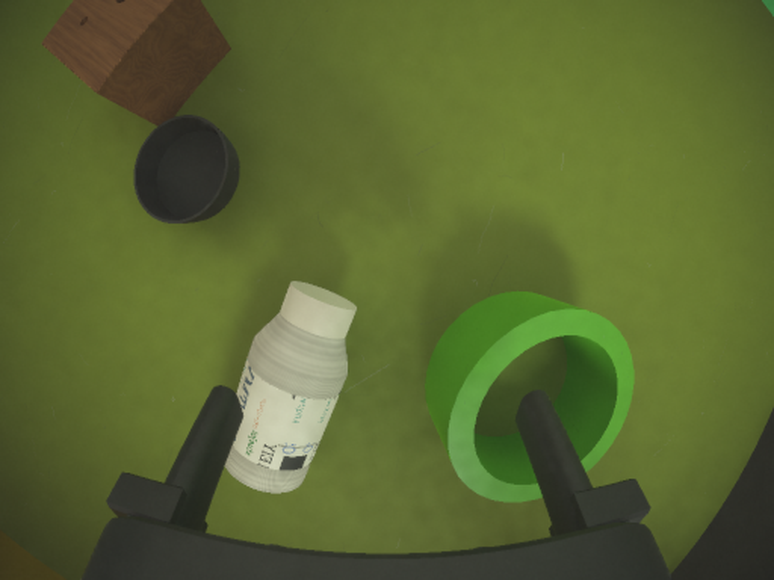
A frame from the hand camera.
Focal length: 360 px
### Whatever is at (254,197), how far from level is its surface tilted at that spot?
Roughly 0°

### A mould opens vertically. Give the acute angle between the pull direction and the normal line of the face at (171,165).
Roughly 0°

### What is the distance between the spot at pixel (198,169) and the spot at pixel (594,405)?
Roughly 23.4 cm

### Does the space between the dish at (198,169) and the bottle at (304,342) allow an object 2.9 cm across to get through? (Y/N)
Y

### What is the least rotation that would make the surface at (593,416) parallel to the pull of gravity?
Roughly 0°

